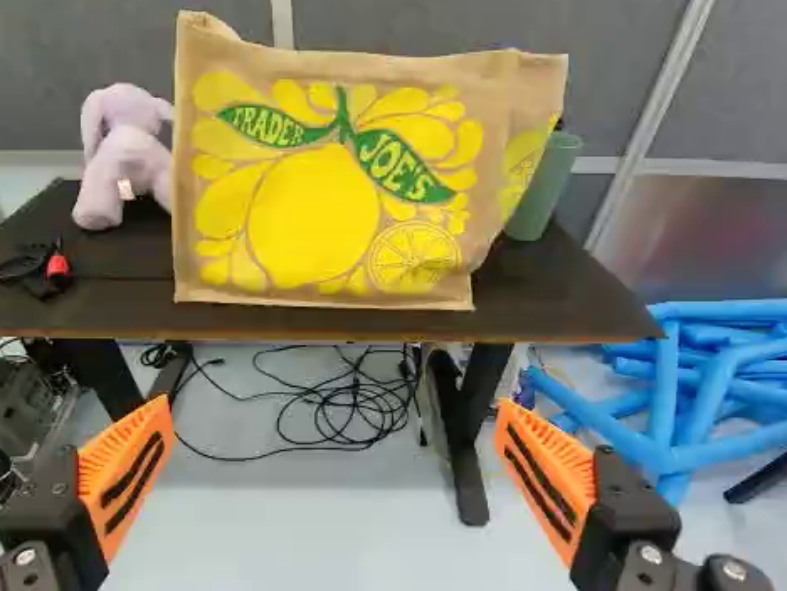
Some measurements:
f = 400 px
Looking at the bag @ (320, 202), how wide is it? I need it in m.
0.315 metres
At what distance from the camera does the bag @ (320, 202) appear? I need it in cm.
53.5 centimetres
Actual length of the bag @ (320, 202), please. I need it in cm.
45.1 centimetres
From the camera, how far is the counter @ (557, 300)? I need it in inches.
24.2 inches
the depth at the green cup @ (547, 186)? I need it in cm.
66.5 centimetres
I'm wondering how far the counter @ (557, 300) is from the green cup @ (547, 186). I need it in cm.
20.0 centimetres
